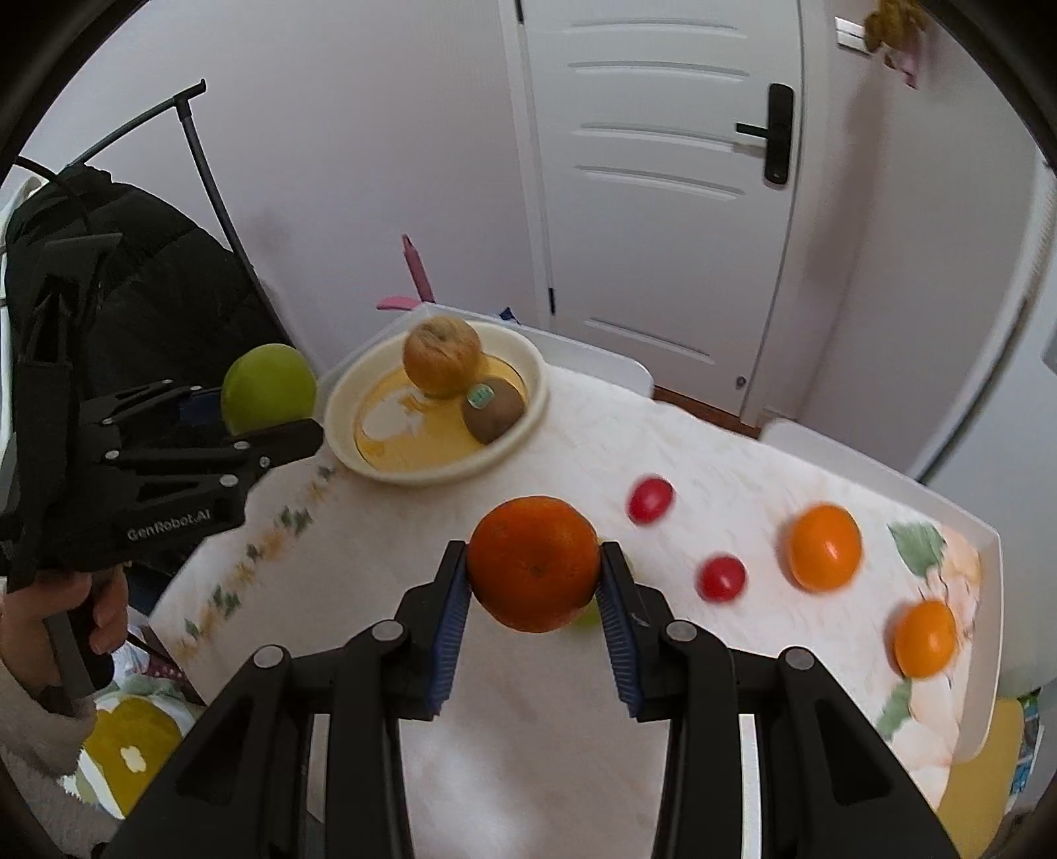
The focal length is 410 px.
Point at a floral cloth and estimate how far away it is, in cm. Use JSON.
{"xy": [516, 759], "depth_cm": 17.8}
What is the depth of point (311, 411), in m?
0.185
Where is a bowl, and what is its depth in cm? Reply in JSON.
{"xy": [533, 412], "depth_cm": 30.5}
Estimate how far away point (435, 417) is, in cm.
35.4
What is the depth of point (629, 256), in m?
1.126
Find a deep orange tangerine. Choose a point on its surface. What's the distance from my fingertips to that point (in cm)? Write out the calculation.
Where the fingertips would meet: at (533, 561), depth ≈ 12.9 cm
Deep orange tangerine: at (535, 562), depth ≈ 10.1 cm
Ahead = object depth − fingertip depth = 10.1 − 12.9 = -2.8 cm
Right of the fingertips ≈ 0.0 cm
Down from the fingertips ≈ -0.8 cm
Distance = √(ahead² + right² + down²) = √((-2.8)² + 0.0² + (-0.8)²) = 2.9 cm
